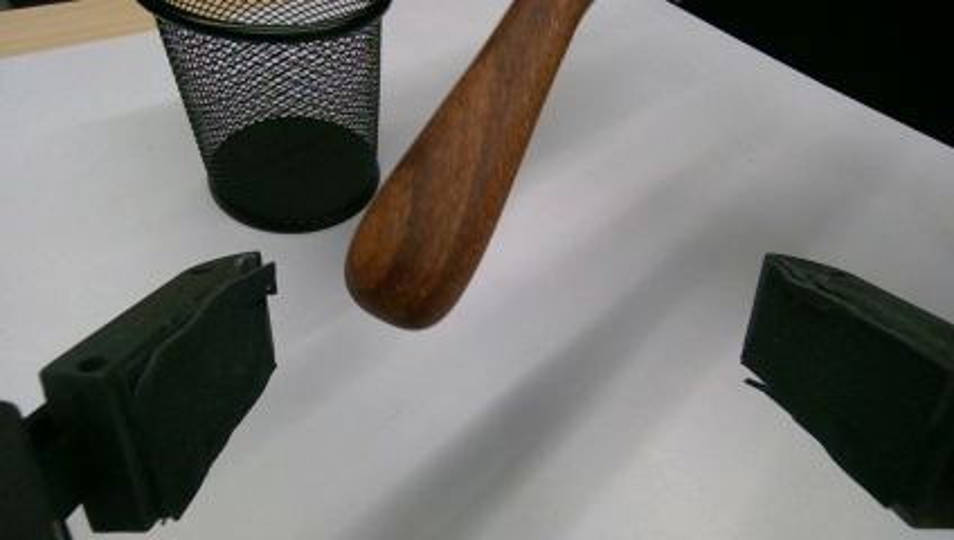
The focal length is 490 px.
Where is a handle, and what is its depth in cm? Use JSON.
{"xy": [426, 230], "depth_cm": 11.0}
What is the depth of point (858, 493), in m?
0.196
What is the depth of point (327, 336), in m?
0.199
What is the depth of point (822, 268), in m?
0.083
